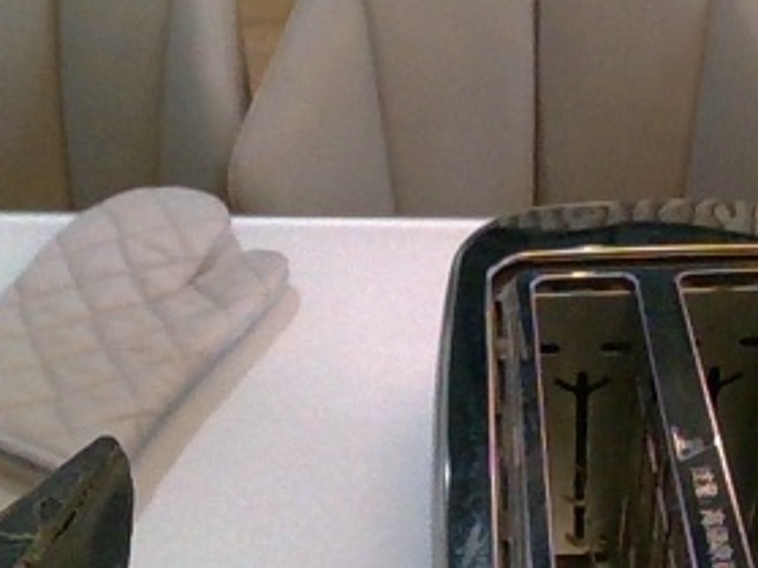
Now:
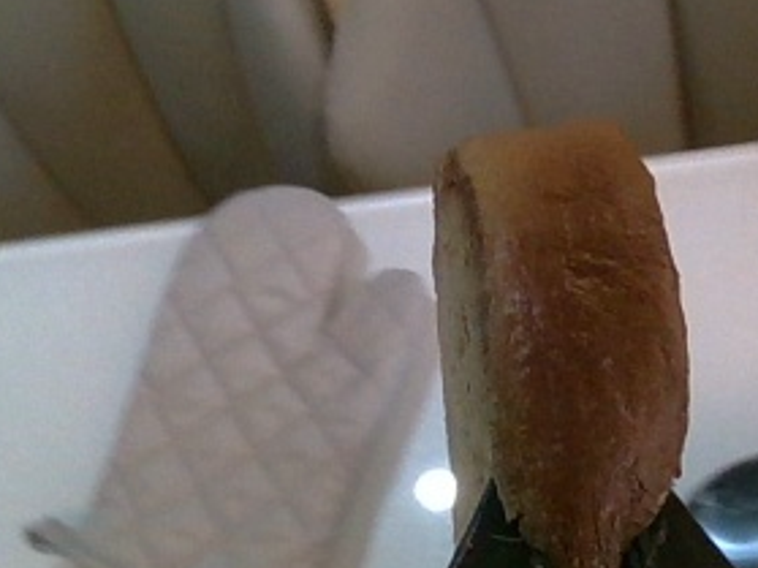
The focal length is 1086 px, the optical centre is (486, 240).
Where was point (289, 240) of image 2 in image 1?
[177, 217]
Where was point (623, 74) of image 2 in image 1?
[487, 198]
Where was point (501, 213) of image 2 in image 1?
moved
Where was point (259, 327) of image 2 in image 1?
[134, 268]
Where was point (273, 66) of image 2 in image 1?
[192, 124]
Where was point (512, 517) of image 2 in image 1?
on the gripper
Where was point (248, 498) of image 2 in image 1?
[91, 372]
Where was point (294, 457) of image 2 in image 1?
[142, 351]
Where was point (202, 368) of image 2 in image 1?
[73, 287]
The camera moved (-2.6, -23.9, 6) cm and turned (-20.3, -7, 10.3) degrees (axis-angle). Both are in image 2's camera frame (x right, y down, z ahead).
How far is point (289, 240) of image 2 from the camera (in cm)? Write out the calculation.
Same point in image 1: (177, 217)
Lens distortion: small
With the camera's turn undone = (177, 217) rotated by (20.3, 7, -10.3) degrees = (267, -132)
Parallax in y = -132 - 240 = -372 px
Pixels from centre = -132 - 240 = -372 px
Depth = (focal length * move down - pixels from centre * move ahead) / parallax = (1086 * (-23.9) - (-372) * 6) / (-372) = (-25955.4 - (-2232)) / (-372) = -23723.4 / (-372) = 63.8 cm
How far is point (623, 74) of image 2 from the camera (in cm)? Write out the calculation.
Same point in image 1: (487, 198)
Lens distortion: small
With the camera's turn undone = (487, 198) rotated by (20.3, 7, -10.3) degrees = (581, -222)
Parallax in y = -222 - 74 = -296 px
Pixels from centre = -222 - 240 = -462 px
Depth = (focal length * move down - pixels from centre * move ahead) / parallax = (1086 * (-23.9) - (-462) * 6) / (-296) = (-25955.4 - (-2772)) / (-296) = -23183.4 / (-296) = 78.3 cm
